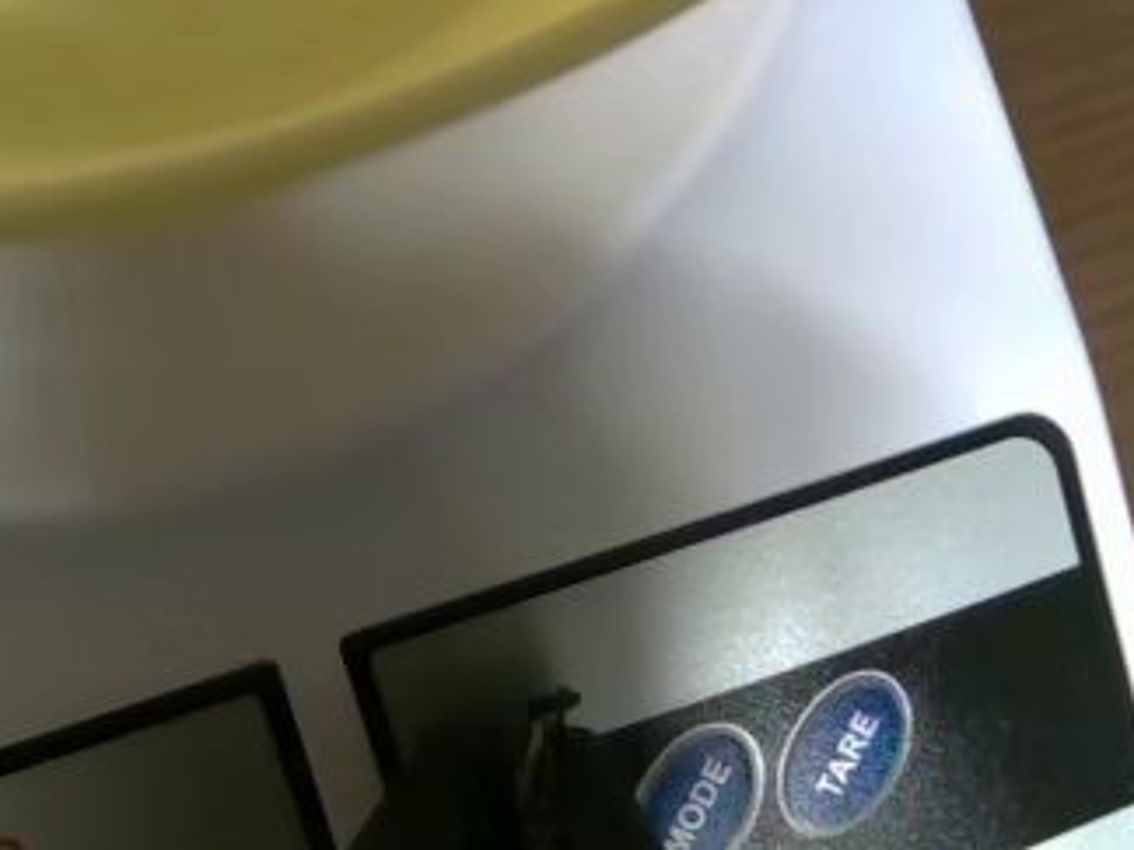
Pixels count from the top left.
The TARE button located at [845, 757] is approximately 1.5 cm in width.
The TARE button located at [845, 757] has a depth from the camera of 10.1 cm.
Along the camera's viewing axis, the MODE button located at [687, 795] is 9.9 cm out.
